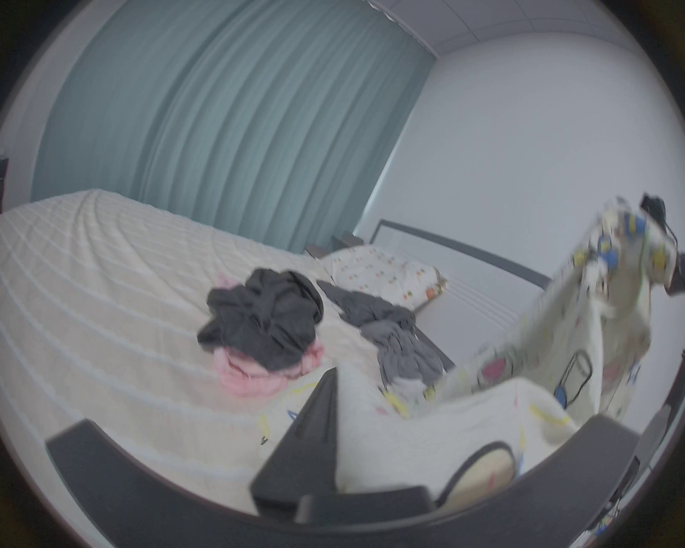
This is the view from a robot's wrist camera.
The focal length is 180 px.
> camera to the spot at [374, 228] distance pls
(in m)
1.41 m.
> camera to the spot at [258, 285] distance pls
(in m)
0.39 m.
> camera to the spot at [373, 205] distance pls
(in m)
1.51 m.
